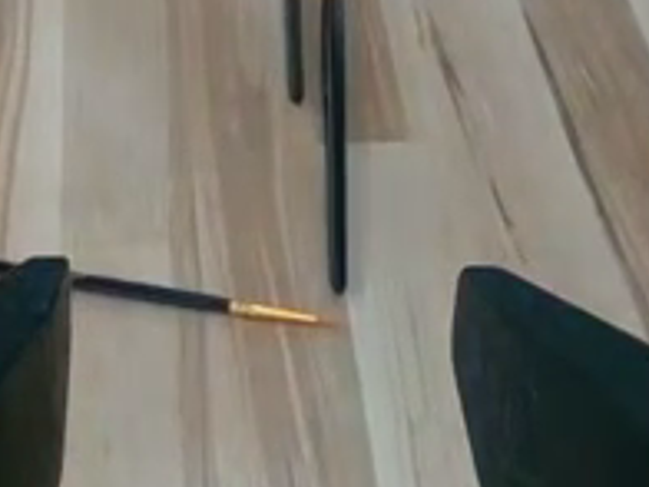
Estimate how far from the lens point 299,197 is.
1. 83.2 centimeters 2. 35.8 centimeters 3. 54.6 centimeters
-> 2
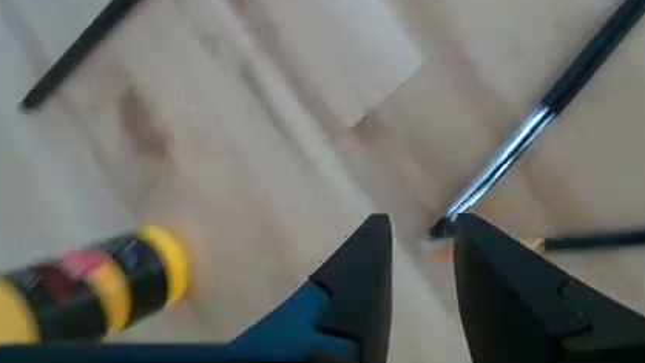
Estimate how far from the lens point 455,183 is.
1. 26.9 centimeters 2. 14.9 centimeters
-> 2
